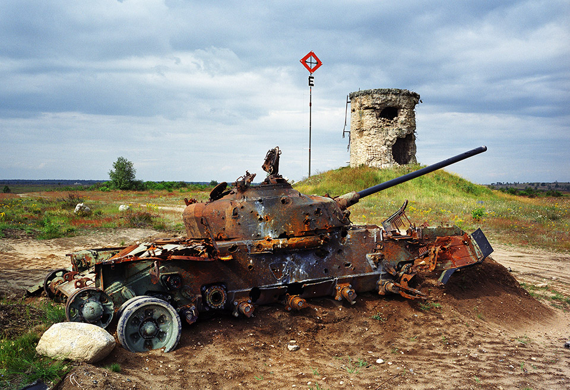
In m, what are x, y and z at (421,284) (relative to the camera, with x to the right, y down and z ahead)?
(2.97, 1.94, 8.90)

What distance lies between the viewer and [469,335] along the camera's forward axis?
7.19 meters

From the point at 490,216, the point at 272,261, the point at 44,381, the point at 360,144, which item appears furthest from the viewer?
the point at 360,144

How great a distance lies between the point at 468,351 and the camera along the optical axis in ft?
21.8

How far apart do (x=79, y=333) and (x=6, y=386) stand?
90 cm

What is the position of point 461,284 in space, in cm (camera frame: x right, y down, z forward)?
(397, 200, 923)

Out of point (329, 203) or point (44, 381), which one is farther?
point (329, 203)

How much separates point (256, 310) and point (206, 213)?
1944 mm

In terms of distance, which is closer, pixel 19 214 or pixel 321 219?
pixel 321 219

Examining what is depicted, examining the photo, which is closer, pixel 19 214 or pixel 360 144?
pixel 19 214

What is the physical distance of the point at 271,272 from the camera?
7102mm

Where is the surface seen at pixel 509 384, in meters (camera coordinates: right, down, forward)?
(3.03, 2.57, 5.55)

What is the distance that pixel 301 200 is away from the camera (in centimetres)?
750

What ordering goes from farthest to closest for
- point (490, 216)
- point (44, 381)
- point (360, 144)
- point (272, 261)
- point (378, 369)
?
point (360, 144) → point (490, 216) → point (272, 261) → point (378, 369) → point (44, 381)

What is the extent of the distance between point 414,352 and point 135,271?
4541mm

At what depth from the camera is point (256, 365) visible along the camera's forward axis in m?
5.66

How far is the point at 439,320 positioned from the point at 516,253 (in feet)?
27.7

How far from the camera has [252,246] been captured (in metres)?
6.98

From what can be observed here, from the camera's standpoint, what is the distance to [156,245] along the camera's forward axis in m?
6.95

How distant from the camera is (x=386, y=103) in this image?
30.3 metres

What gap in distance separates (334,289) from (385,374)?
212 cm

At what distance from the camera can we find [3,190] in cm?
5106

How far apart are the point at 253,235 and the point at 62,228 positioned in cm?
1365
